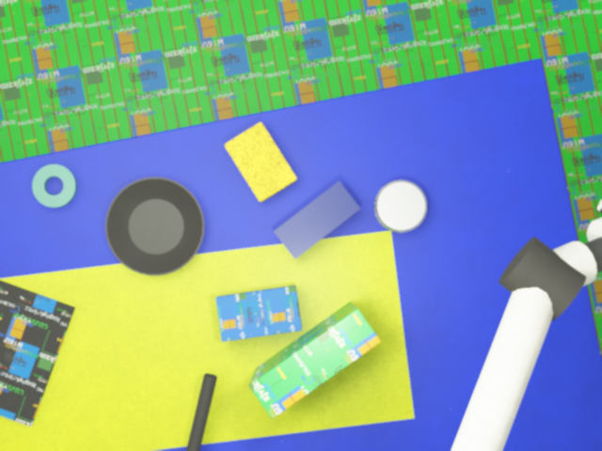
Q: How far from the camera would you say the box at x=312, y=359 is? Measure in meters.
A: 1.81 m
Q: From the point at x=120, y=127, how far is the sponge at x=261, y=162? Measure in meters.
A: 0.97 m
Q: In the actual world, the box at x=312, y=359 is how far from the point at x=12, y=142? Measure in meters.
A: 1.40 m
